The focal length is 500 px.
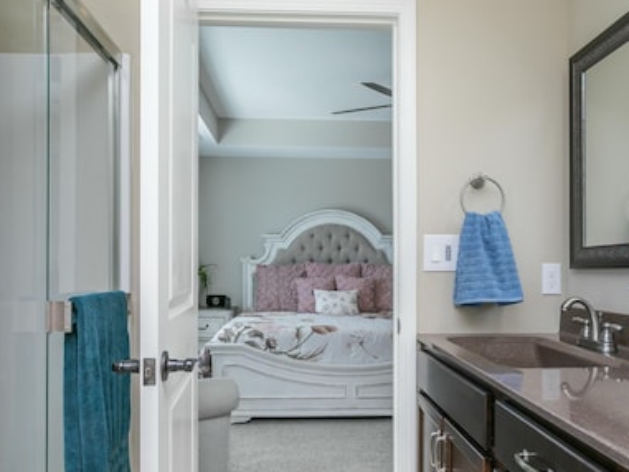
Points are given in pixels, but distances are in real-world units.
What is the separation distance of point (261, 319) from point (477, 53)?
2869 mm

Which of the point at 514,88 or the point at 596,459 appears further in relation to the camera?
the point at 514,88

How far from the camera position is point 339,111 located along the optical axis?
5.06 metres

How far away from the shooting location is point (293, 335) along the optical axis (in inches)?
147

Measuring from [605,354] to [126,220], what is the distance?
1647 mm

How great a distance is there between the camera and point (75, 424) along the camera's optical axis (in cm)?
130

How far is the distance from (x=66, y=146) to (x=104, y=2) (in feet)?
2.15

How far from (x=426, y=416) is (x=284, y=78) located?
3.21 m

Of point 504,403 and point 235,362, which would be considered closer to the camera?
point 504,403

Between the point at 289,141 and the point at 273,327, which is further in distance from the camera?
the point at 289,141

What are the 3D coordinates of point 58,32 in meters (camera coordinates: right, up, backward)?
(-0.74, 0.59, -1.53)

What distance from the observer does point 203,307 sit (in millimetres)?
5541

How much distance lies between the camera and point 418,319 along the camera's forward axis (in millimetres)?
1895

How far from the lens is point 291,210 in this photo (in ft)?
19.3

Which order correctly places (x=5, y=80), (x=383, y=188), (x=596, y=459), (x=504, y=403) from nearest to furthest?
(x=596, y=459)
(x=504, y=403)
(x=5, y=80)
(x=383, y=188)

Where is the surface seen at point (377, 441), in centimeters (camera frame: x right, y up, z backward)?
(42, -137, -324)

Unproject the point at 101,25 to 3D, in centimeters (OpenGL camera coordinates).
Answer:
(-75, 74, -185)

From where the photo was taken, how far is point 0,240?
1275 mm

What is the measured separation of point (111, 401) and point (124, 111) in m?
1.03

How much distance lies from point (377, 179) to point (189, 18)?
174 inches

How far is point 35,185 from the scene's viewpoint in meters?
1.42

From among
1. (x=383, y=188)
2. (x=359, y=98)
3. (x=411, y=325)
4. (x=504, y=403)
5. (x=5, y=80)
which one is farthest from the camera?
(x=383, y=188)

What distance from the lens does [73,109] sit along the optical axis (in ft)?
5.33
